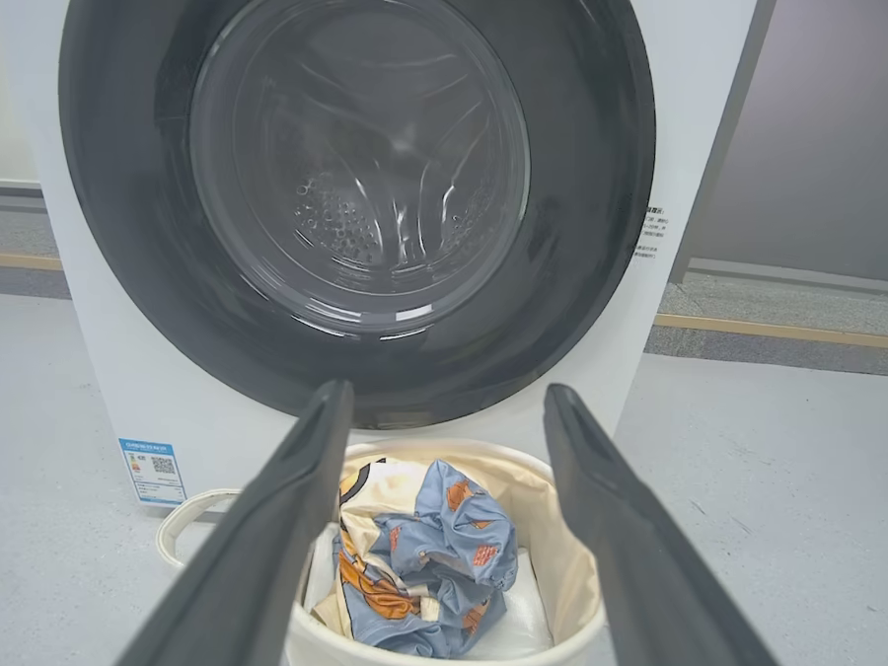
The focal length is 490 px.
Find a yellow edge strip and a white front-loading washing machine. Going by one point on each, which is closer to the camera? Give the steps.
Yellow edge strip: at (678, 322), depth ≈ 122.1 cm
White front-loading washing machine: at (371, 184), depth ≈ 46.6 cm
Comparison: 46.6 < 122.1
Closer: white front-loading washing machine
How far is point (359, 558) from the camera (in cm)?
44.5
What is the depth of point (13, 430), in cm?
79.2
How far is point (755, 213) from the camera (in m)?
1.463
